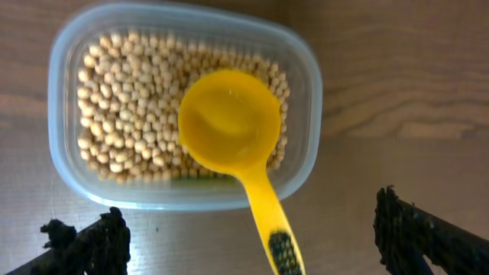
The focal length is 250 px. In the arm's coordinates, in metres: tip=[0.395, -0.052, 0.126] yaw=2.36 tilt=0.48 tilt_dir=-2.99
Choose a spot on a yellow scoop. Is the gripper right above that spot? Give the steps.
Yellow scoop: pixel (230, 111)
Going straight down, the gripper lands at: (209, 182)
Gap right in the picture ≈ 0.014 m
Gap up in the picture ≈ 0.047 m
Picture right, in the arm's axes = (cos(yaw), sin(yaw)) = (cos(2.36), sin(2.36)) = (-0.710, 0.704)
Picture up, in the arm's axes = (-sin(yaw), cos(yaw)) = (-0.704, -0.710)
Move = gap right * picture right + gap up * picture up = 0.014 * (-0.710, 0.704) + 0.047 * (-0.704, -0.710) = (-0.043, -0.024) m
Target = tip + move = (0.395, -0.052) + (-0.043, -0.024) = (0.352, -0.076) m
Distance to move = sqrt((-0.043)^2 + (-0.024)^2) = 0.049 m
Lined up (within 0.02 m)? 0.049 >= 0.02, so no
